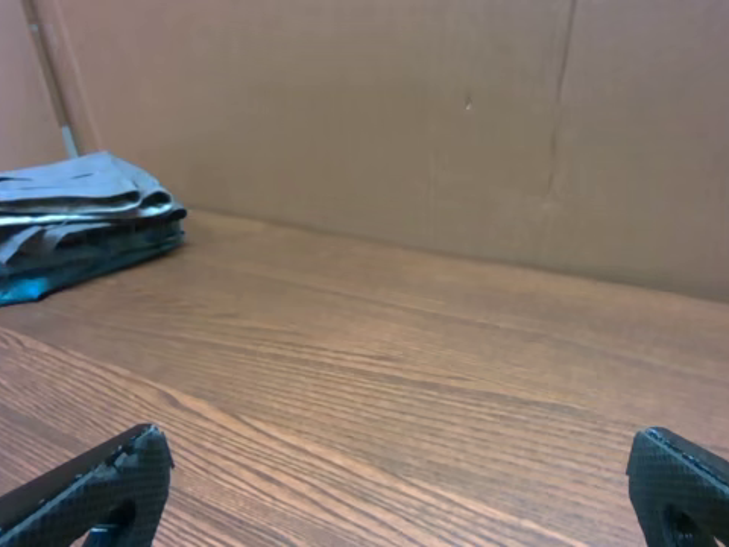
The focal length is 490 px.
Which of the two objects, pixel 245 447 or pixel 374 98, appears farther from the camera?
pixel 374 98

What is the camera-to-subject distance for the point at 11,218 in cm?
54.0

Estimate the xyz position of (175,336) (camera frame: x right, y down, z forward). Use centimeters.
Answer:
(-18.5, 6.2, 49.9)

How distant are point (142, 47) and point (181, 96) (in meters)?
0.094

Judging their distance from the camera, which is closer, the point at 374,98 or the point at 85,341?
the point at 85,341

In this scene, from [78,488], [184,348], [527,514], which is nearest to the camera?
[78,488]

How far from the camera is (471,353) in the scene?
1.492ft

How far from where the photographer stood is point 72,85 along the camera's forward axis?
0.903 m

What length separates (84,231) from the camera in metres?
0.578

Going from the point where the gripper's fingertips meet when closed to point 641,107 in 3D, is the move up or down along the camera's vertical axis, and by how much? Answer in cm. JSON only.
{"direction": "up", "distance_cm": 20.6}

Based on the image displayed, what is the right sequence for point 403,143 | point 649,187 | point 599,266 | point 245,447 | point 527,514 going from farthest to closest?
point 403,143, point 599,266, point 649,187, point 245,447, point 527,514

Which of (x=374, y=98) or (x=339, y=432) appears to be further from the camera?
(x=374, y=98)

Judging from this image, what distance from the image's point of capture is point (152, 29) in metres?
0.751

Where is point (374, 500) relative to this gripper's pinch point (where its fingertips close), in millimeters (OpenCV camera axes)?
(0, 109, 217)

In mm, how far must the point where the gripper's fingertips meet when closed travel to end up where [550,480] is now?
272

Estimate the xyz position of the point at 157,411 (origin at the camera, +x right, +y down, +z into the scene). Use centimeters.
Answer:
(-16.3, 10.9, 40.0)

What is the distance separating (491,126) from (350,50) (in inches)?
7.84

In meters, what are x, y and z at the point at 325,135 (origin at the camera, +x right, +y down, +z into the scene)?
(-0.052, -0.188, 0.679)

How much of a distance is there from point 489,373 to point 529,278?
0.206 meters

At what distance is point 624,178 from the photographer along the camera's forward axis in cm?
52.4

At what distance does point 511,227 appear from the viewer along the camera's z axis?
61.0cm

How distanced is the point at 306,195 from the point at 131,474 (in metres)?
0.680

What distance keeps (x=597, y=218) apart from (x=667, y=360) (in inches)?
7.53

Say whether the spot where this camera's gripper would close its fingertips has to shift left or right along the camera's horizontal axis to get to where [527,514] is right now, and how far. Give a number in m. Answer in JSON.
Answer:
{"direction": "right", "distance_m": 0.094}

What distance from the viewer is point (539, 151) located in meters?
0.552

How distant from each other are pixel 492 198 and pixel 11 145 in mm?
880

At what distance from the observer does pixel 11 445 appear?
37.1cm
